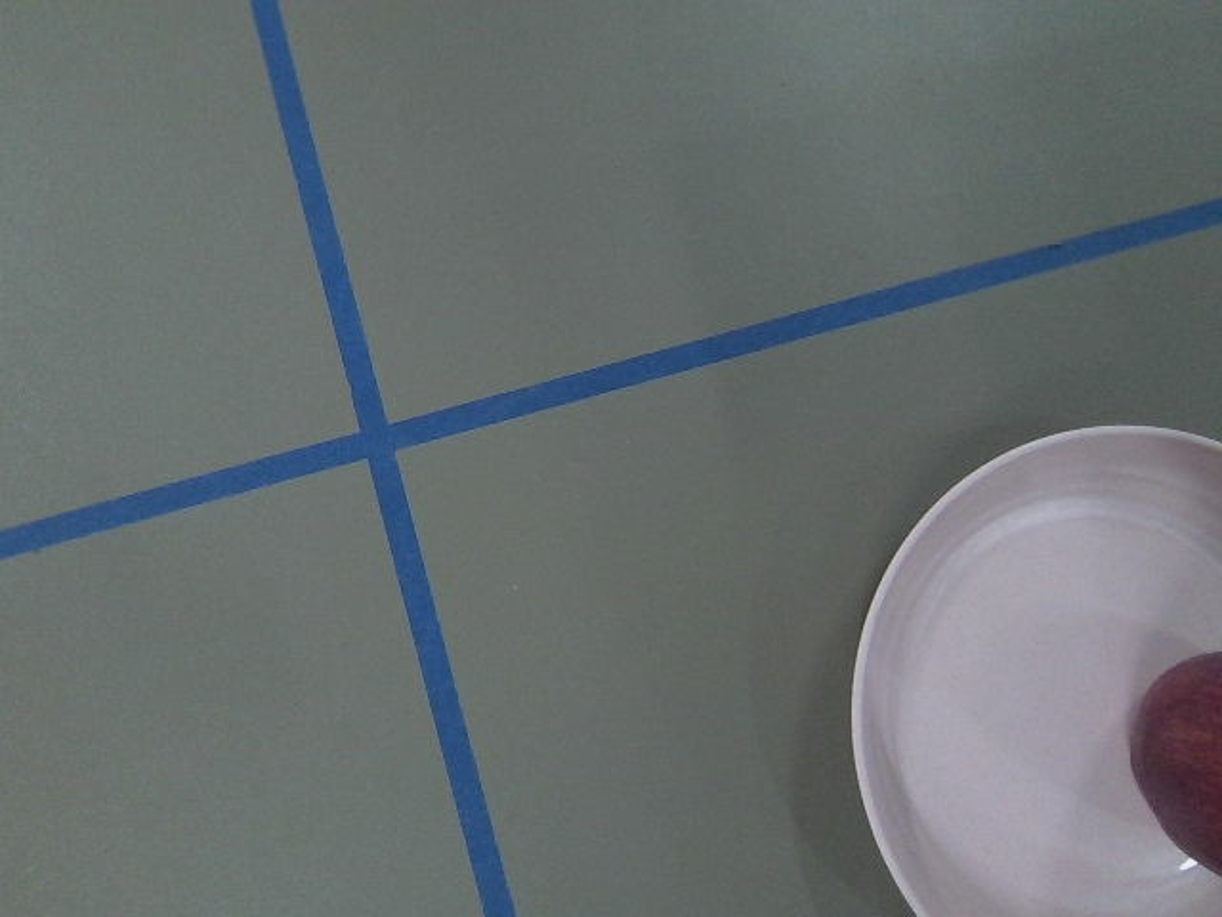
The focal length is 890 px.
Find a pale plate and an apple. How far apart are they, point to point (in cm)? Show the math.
Pale plate: at (1058, 577), depth ≈ 32.4 cm
Apple: at (1177, 726), depth ≈ 30.2 cm
Gap in the image plane ≈ 5.7 cm
Depth gap = 32.4 - 30.2 = 2.2 cm
Total distance = √(gap in the image plane² + depth gap²) = √(5.7² + 2.2²) = 6.1 cm
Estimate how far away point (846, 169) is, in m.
0.346
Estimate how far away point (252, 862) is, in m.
0.305
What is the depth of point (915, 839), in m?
0.305
